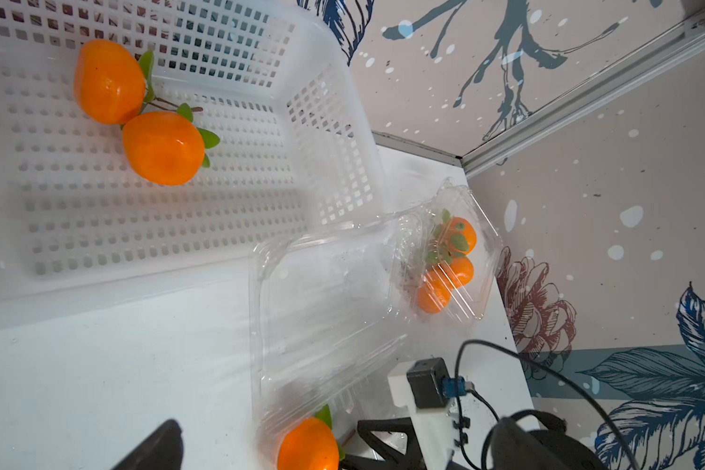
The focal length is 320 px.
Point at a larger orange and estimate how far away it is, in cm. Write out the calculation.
Position in the image: (307, 454)
Opposite edges: (278, 455), (337, 466)
Apparent size = √((337 − 278)² + (466 − 455)²) = 60 px
True size ≈ 5.2 cm
Distance = focal length × true size / apparent size = 320 × 5.2 / 60 = 27.7 cm
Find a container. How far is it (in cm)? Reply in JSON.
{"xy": [28, 230], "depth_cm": 24.1}
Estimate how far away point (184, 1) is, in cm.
29.2
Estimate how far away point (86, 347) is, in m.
0.246
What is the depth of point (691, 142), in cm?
48.8
